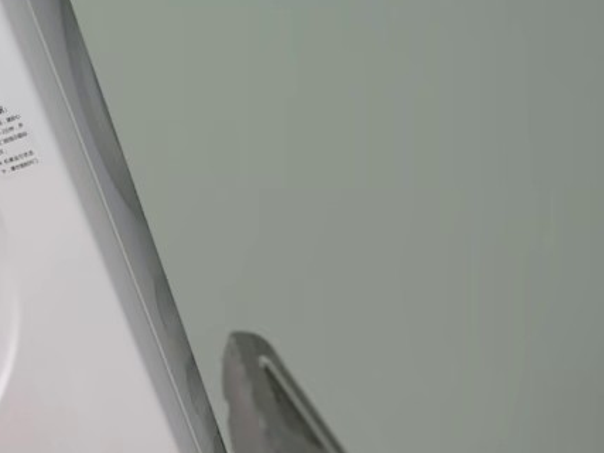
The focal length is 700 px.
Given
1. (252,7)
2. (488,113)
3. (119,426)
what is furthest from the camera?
(119,426)

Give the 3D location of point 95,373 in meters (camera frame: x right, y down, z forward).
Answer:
(-0.165, 0.122, 0.553)

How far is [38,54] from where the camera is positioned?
449 millimetres

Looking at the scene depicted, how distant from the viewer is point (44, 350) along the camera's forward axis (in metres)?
0.54

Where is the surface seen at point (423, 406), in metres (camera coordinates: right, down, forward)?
(0.092, 0.144, 0.603)

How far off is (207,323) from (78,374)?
11.8 cm

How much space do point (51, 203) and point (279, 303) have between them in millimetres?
189

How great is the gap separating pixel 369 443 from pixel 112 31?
392mm

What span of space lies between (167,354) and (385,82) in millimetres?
267

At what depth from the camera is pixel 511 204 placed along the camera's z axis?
538mm

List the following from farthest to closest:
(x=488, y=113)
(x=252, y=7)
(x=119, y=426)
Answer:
(x=119, y=426) > (x=488, y=113) > (x=252, y=7)

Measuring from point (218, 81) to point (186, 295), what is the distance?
0.544 feet

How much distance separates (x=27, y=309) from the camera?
1.713 ft

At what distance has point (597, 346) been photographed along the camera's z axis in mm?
595

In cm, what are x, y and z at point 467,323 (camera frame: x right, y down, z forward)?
(11.7, 7.3, 57.4)

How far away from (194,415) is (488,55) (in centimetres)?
35.7

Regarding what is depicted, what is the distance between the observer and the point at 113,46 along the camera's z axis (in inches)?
17.80

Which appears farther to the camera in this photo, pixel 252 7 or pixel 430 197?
pixel 430 197

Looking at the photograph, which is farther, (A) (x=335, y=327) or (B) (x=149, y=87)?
(A) (x=335, y=327)

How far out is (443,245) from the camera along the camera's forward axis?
1.786 feet

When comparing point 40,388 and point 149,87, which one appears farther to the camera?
point 40,388

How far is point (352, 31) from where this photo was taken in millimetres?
473

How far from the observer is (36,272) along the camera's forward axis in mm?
508
